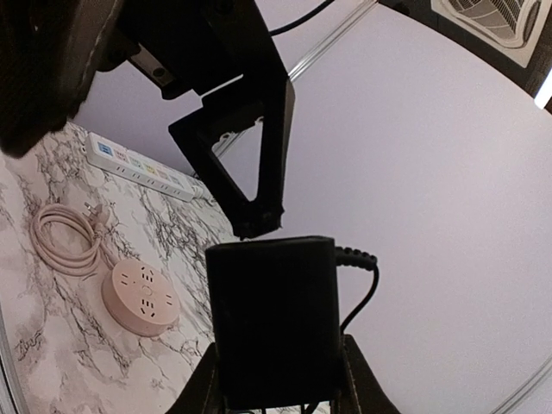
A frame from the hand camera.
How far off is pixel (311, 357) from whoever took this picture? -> About 0.073 m.
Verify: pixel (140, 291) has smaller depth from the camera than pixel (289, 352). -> no
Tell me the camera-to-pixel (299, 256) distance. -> 0.074 m, roughly.
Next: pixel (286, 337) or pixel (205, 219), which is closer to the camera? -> The nearer one is pixel (286, 337).
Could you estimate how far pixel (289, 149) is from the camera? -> Depth: 0.931 m.
